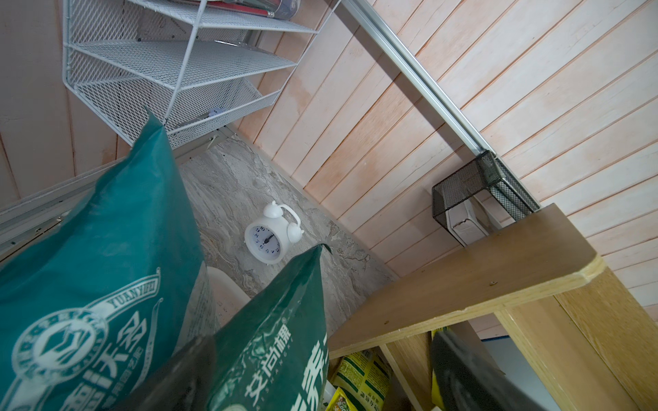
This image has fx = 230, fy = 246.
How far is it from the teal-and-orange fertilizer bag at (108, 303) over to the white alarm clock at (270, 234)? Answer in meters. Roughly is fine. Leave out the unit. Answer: 0.33
